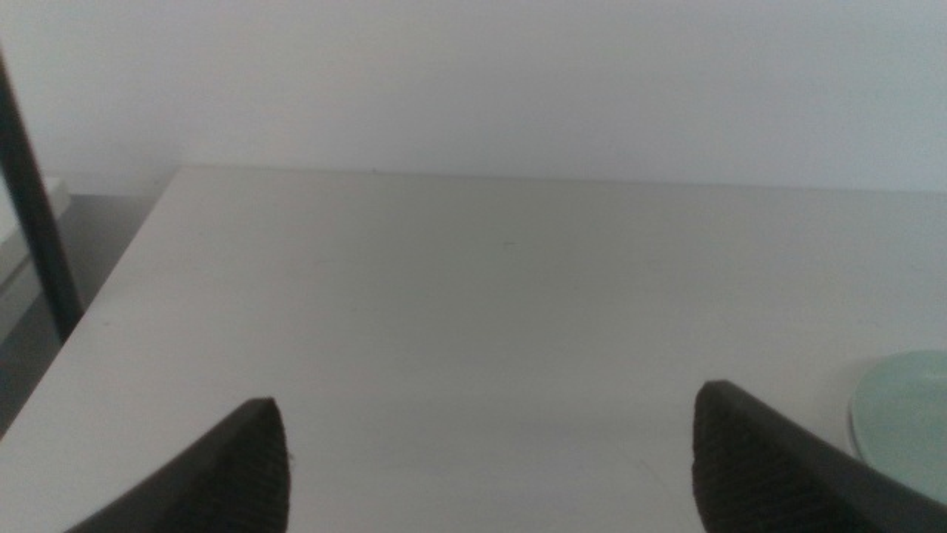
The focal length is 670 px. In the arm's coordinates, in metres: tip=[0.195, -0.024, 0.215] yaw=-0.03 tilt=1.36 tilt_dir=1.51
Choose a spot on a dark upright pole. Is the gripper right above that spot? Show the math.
Dark upright pole: at (30, 193)
Spot straight below the gripper: below the picture
Offset right in the picture: about -0.256 m
Offset up in the picture: about 0.282 m
Picture right, in the arm's axes = (cos(yaw), sin(yaw)) = (cos(-0.03), sin(-0.03)) = (1.000, -0.030)
Picture up, in the arm's axes = (-sin(yaw), cos(yaw)) = (0.030, 1.000)
Move = offset right * picture right + offset up * picture up = -0.256 * (1.000, -0.030) + 0.282 * (0.030, 1.000) = (-0.248, 0.290) m
Goal = tip + move = (0.195, -0.024) + (-0.248, 0.290) = (-0.053, 0.266) m
Length of the move = sqrt((-0.248)^2 + 0.290^2) = 0.382 m
Lined up (within 0.02 m)? 0.382 >= 0.02, so no
